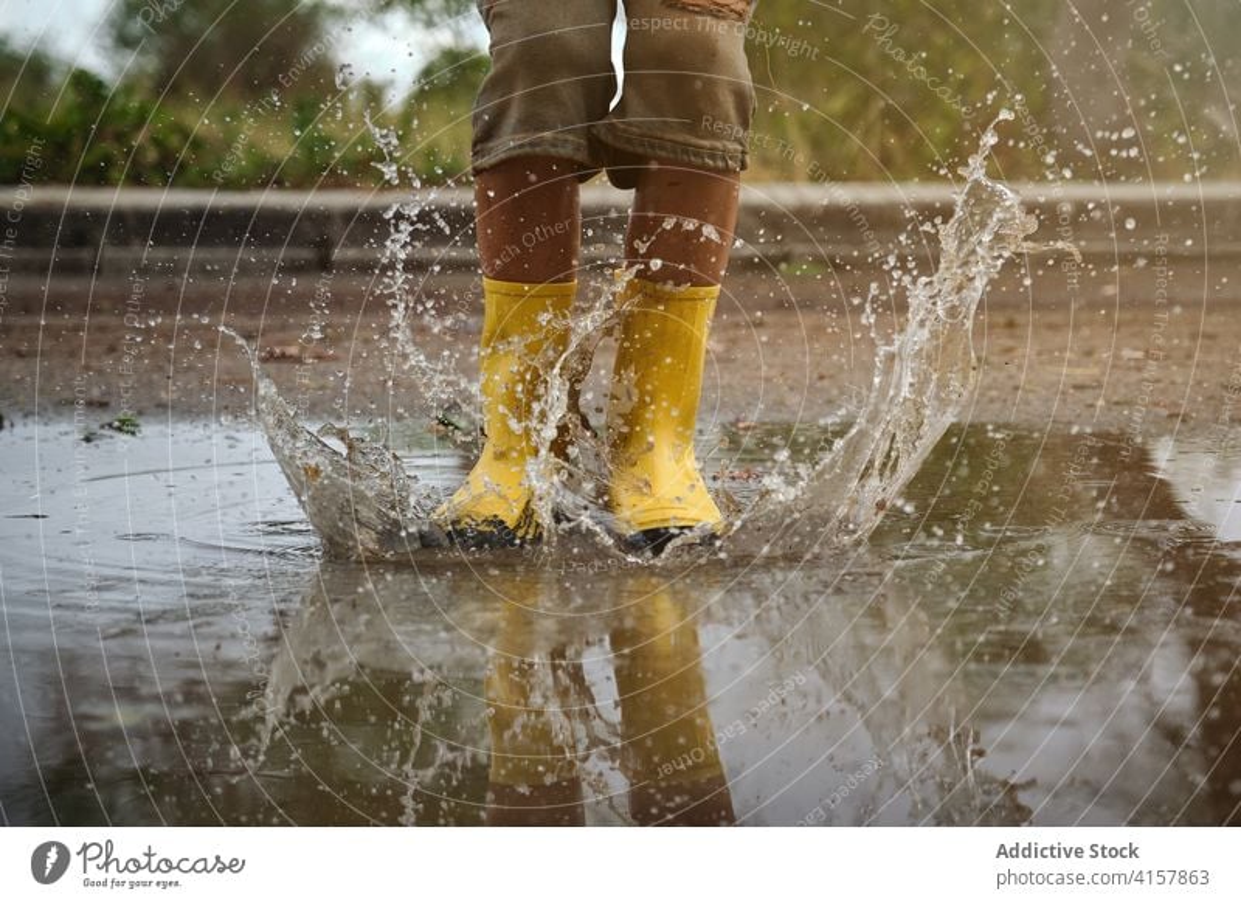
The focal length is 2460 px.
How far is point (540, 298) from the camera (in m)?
2.058
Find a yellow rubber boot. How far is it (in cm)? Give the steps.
Pixel: (658, 413)
Opposite edges: (655, 546), (664, 286)
Size in the image = √((664 − 655)² + (546 − 286)²) = 260 px
True size ≈ 22.0 cm
Depth = focal length × true size ÷ size in the image = 2460 × 22.0 ÷ 260 = 208.2 cm
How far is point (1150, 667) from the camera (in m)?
1.719
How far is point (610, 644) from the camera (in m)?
1.780
